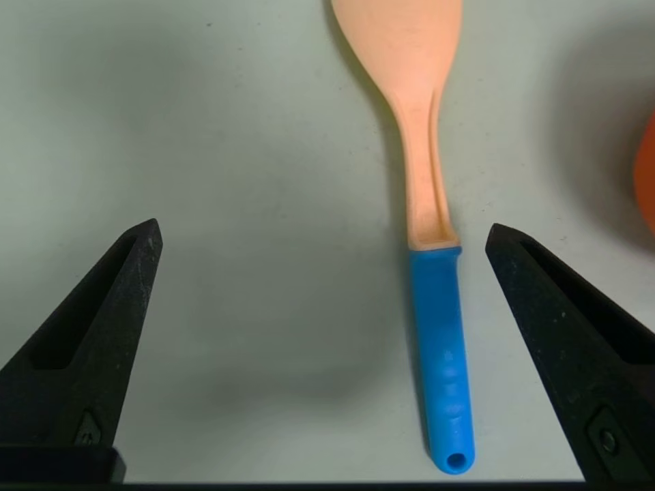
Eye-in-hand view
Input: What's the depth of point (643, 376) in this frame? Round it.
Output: I'd say 8 cm.
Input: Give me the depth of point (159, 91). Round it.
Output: The camera is 15 cm from point (159, 91).
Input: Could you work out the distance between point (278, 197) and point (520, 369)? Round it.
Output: Around 10 cm, point to point.
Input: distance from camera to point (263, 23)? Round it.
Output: Estimated at 15 cm.
